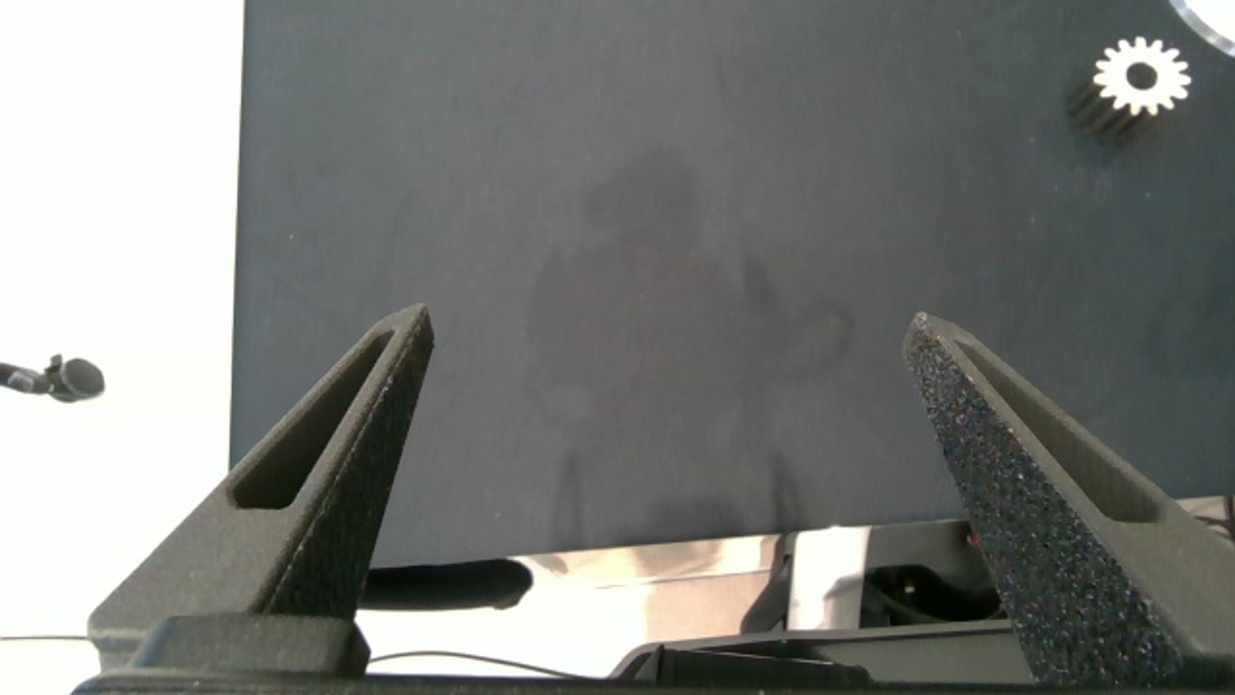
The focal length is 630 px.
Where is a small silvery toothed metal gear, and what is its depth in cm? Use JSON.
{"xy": [1139, 83], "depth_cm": 31.2}
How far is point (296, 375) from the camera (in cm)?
34.9
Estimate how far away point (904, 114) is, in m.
0.342
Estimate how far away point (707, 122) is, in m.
0.353
